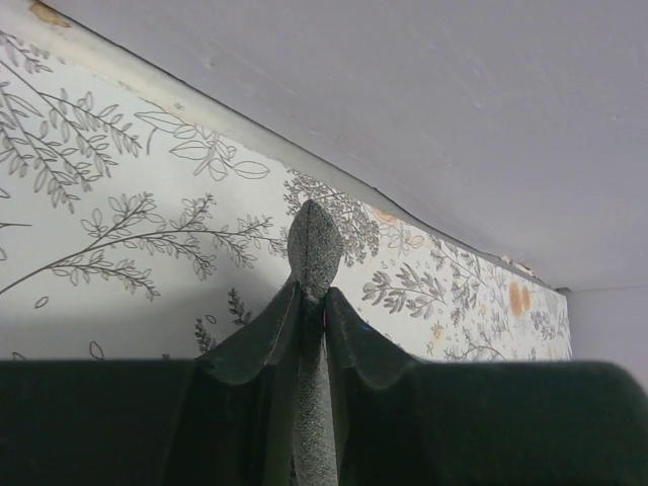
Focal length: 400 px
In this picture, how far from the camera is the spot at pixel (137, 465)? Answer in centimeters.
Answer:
2.9 centimeters.
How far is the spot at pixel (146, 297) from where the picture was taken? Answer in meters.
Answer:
0.140 meters.
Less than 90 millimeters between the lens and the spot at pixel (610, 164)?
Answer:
No.
